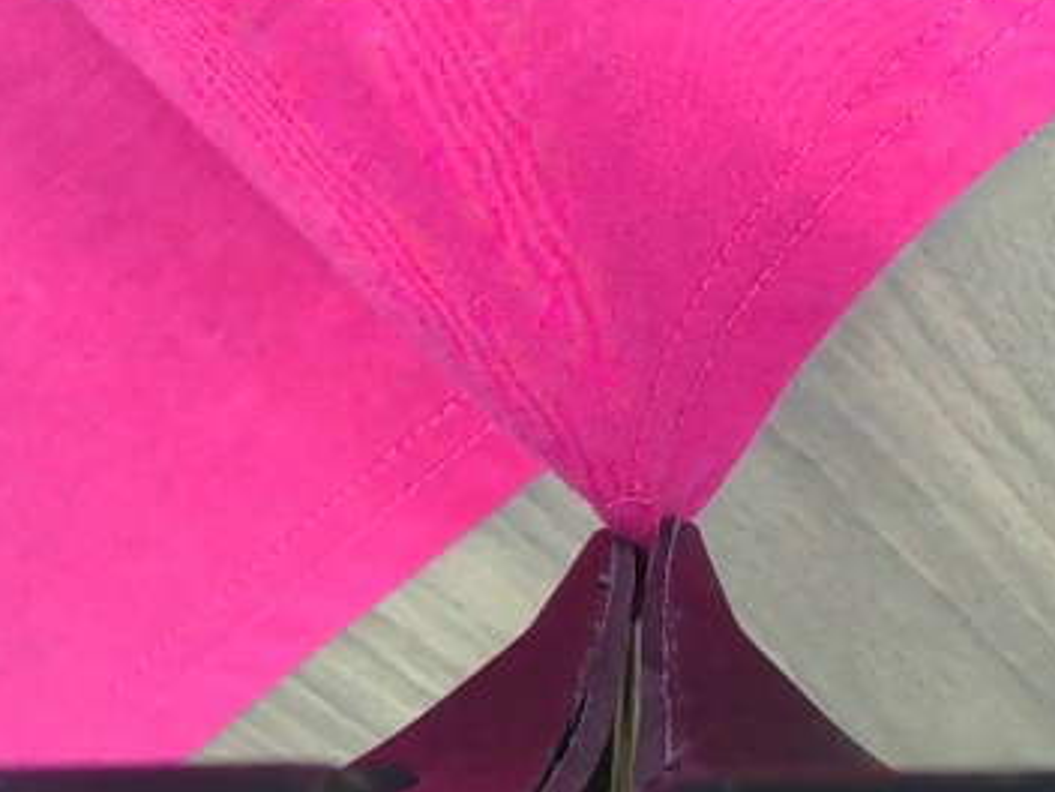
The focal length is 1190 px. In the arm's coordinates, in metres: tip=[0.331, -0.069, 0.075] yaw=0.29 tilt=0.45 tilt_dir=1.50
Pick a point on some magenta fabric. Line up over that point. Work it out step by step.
Magenta fabric: at (307, 103)
Going straight down, the gripper lands at: (640, 517)
Offset right in the picture: about -0.038 m
Offset up in the picture: about 0.051 m
Picture right, in the arm's axes = (cos(yaw), sin(yaw)) = (cos(0.29), sin(0.29)) = (0.958, 0.286)
Picture up, in the arm's axes = (-sin(yaw), cos(yaw)) = (-0.286, 0.958)
Move = offset right * picture right + offset up * picture up = -0.038 * (0.958, 0.286) + 0.051 * (-0.286, 0.958) = (-0.051, 0.038) m
New position = tip + move = (0.331, -0.069) + (-0.051, 0.038) = (0.280, -0.031) m
Distance to move = sqrt((-0.051)^2 + 0.038^2) = 0.064 m
Lined up already (within 0.02 m)? 0.064 >= 0.02, so no
